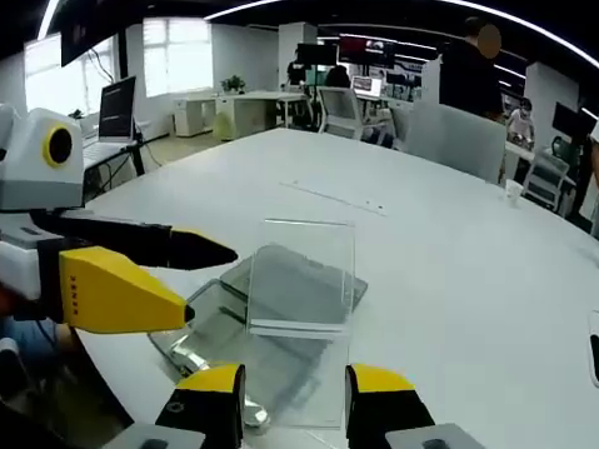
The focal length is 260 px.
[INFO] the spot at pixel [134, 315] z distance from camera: 5.8 cm
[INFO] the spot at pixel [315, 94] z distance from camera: 412.1 cm
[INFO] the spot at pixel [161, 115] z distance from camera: 428.2 cm
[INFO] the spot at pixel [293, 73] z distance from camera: 428.8 cm
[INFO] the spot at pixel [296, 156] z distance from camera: 90.6 cm
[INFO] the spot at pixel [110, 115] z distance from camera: 77.1 cm
